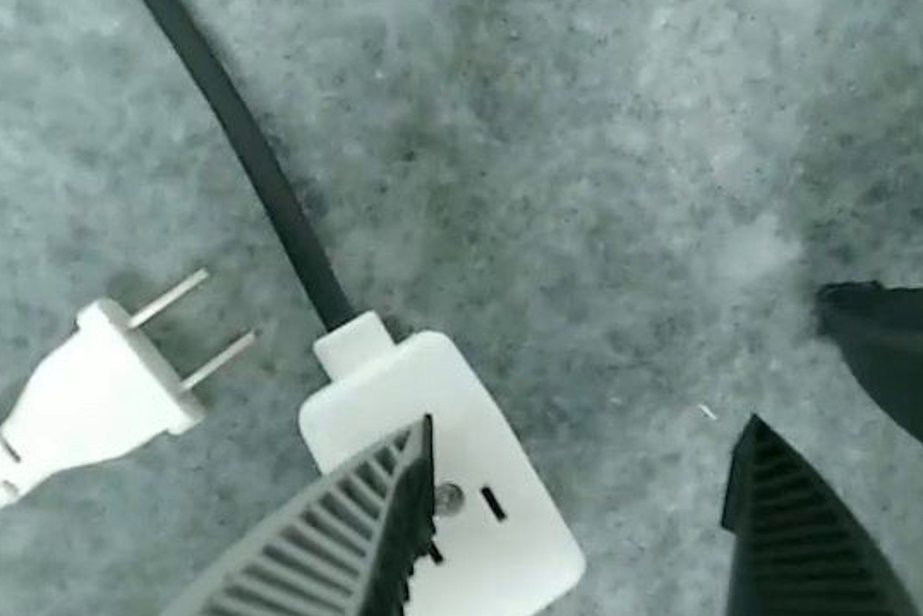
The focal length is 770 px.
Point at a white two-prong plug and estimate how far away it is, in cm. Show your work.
Location: (105, 393)
Endpoints: (73, 335), (125, 453)
Size in the image = √((125 − 73)² + (453 − 335)²) = 129 px
Actual size ≈ 2.1 cm
Distance from the camera = focal length × actual size / size in the image = 770 × 2.1 / 129 = 12.5 cm
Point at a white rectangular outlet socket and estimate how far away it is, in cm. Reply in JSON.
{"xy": [506, 568], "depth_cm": 13.1}
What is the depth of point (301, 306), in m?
0.136
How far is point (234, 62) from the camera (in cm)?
13.3
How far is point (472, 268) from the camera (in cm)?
14.4
